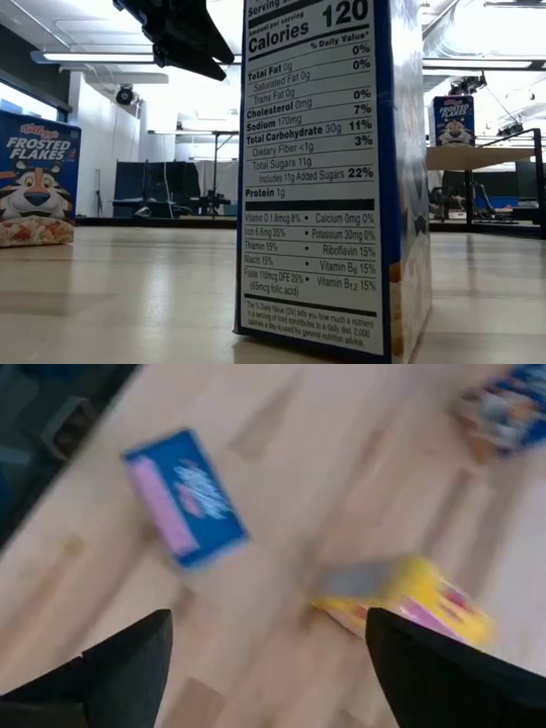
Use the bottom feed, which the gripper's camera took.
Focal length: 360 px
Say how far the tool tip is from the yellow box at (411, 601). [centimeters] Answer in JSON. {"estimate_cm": 14.6}
